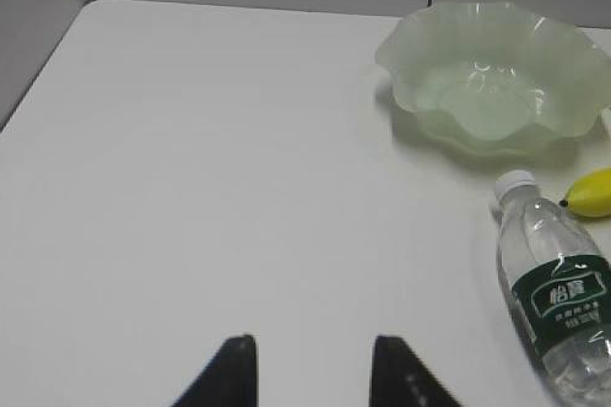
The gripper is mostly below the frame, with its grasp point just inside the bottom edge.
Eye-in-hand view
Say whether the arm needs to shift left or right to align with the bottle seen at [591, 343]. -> right
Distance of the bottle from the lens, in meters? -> 0.352 meters
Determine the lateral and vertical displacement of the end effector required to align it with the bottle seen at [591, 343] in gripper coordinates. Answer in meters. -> 0.165 meters right, 0.119 meters down
